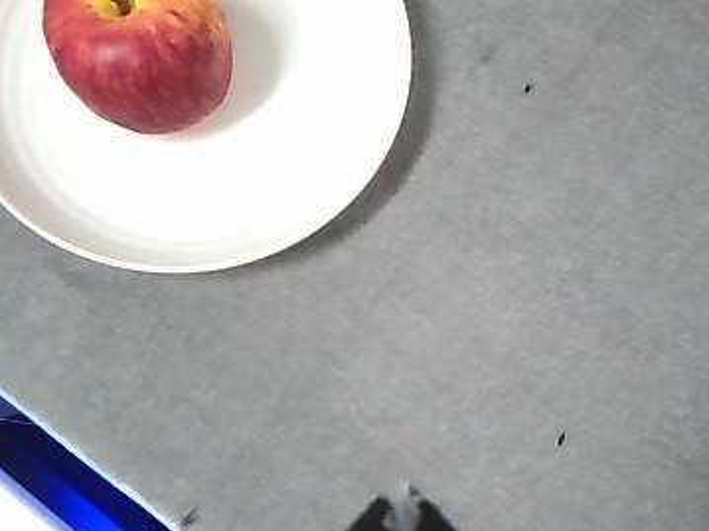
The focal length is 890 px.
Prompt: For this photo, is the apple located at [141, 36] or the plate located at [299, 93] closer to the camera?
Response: Between the plate located at [299, 93] and the apple located at [141, 36], the nearer to the camera turns out to be the apple.

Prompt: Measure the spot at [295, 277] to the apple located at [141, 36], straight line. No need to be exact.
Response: The straight-line distance between the spot at [295, 277] and the apple located at [141, 36] is 5 inches.

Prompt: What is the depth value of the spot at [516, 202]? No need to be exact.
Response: The depth of the spot at [516, 202] is 16 inches.

